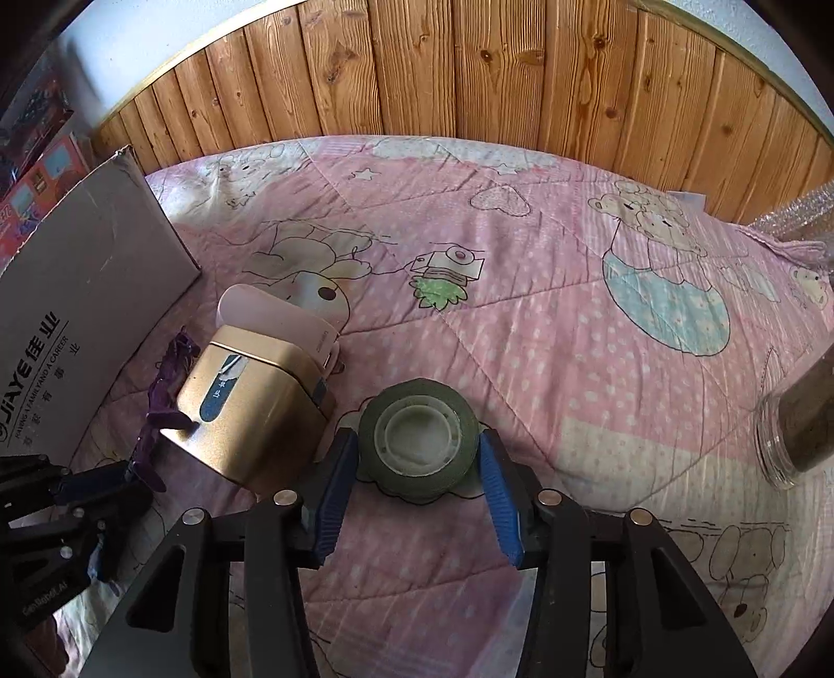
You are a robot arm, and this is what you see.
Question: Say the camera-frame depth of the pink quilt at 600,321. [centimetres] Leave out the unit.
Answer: 15.3

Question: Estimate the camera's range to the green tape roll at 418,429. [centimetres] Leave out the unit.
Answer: 12.4

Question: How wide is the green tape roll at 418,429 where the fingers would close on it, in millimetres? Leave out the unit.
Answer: 47

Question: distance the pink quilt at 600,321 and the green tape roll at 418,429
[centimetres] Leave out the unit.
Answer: 11.3

